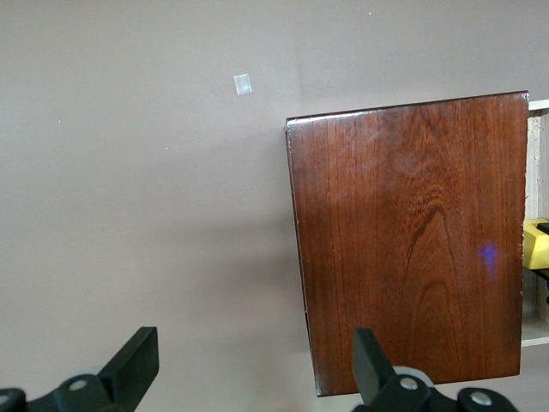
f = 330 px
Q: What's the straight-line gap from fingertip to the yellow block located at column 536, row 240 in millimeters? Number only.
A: 419
